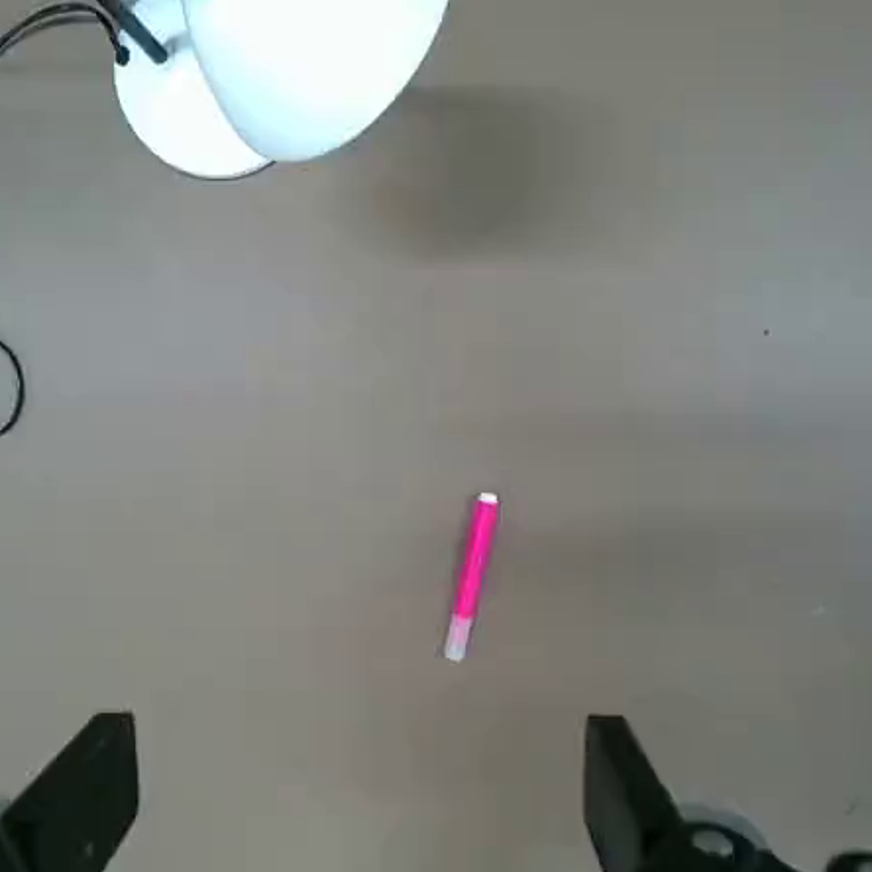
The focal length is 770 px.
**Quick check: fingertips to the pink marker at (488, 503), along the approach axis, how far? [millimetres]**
Approx. 422 millimetres.

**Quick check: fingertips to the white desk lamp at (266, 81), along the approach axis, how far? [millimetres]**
Approx. 149 millimetres.

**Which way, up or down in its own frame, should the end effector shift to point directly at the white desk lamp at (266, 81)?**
Up.

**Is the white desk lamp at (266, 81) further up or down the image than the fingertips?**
Up.

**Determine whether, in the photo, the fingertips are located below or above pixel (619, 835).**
Above.

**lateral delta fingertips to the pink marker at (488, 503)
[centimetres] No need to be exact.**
Right 6 centimetres.

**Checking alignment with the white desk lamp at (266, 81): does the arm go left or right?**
Left.

